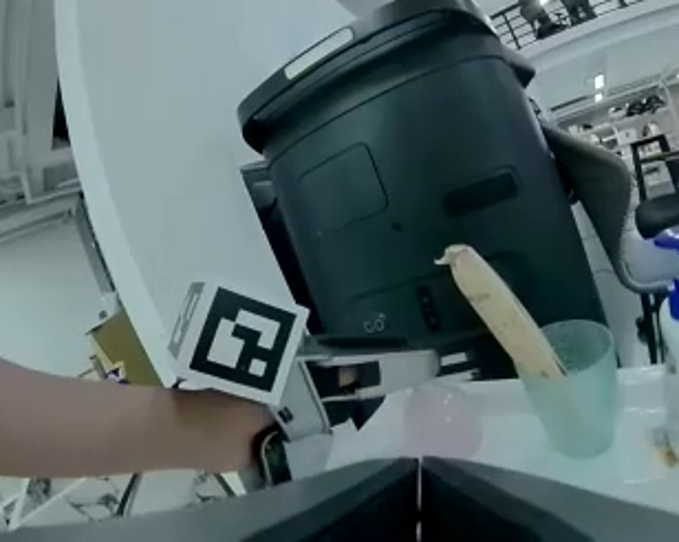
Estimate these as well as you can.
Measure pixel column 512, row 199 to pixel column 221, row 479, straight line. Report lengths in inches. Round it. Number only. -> 33
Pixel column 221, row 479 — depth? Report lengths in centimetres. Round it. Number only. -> 71
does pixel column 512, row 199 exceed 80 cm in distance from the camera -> No.
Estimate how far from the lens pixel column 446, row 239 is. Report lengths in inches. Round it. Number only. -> 20
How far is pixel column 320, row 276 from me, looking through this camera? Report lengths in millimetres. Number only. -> 668
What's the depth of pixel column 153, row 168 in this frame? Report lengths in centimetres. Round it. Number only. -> 52
